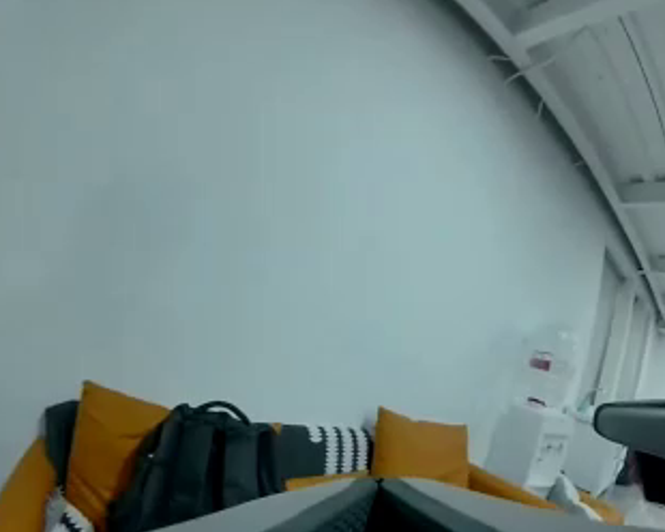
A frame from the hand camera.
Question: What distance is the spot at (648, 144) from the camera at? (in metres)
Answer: 1.67

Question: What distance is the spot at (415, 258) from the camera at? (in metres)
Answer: 1.28

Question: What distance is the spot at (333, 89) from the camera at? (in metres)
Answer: 1.13

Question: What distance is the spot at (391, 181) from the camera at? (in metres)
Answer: 1.24

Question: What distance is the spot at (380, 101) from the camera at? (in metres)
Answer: 1.23

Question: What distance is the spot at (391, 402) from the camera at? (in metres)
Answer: 1.21

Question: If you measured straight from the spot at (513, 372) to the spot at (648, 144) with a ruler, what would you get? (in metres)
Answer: 1.97

